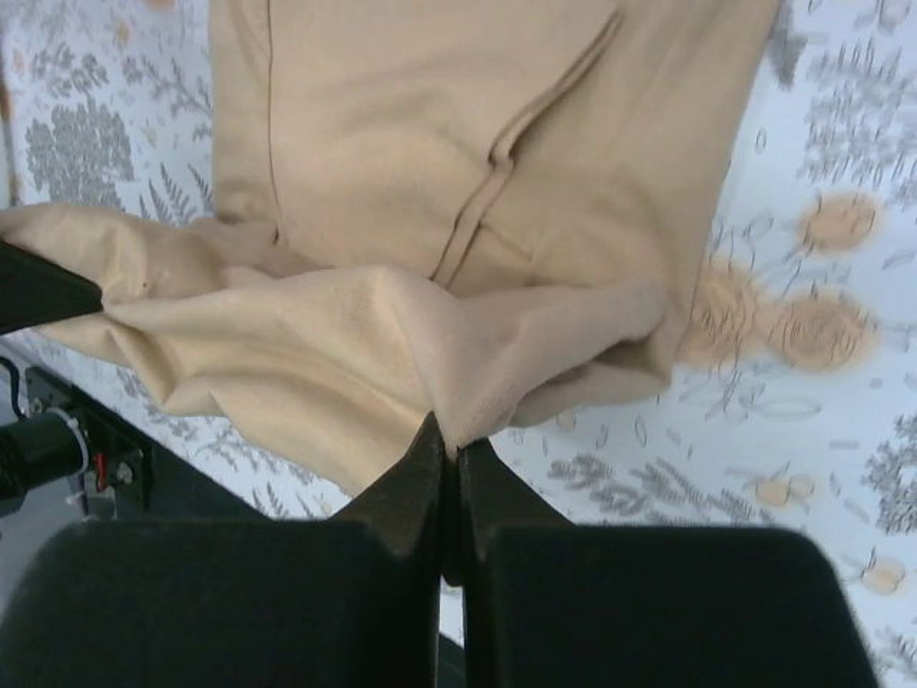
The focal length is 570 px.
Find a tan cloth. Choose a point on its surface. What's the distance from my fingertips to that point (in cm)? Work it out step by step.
Where the fingertips would meet: at (453, 423), depth ≈ 14.9 cm
Tan cloth: at (469, 187), depth ≈ 24.9 cm
Ahead = object depth − fingertip depth = 24.9 − 14.9 = 10.0 cm
Right of the fingertips ≈ 0.6 cm
Down from the fingertips ≈ -9.2 cm
Total distance = √(ahead² + right² + down²) = √(10.0² + 0.6² + (-9.2)²) = 13.6 cm
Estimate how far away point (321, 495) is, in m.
0.372
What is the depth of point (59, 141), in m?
0.435
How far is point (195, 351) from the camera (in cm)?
22.6
